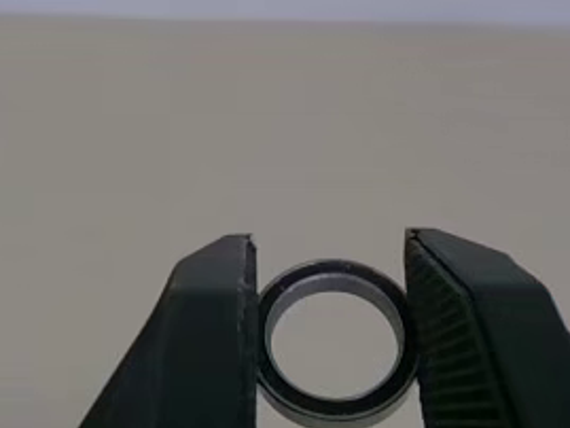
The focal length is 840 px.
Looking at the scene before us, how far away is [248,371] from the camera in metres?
0.07

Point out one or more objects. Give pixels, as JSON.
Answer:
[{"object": "small metal ring", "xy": [333, 418]}]

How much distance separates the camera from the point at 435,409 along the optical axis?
0.279 feet

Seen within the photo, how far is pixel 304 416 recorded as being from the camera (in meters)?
0.09

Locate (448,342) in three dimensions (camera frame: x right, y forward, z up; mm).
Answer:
(15, 81, -12)

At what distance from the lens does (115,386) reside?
2.74 inches

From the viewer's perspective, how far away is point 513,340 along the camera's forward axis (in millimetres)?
71

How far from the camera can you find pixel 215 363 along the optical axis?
0.228 feet

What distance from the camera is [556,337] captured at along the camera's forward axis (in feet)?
0.23

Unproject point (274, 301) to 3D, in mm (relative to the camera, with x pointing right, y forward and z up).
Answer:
(-1, 97, -10)

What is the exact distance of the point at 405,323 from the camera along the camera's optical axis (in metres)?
0.09
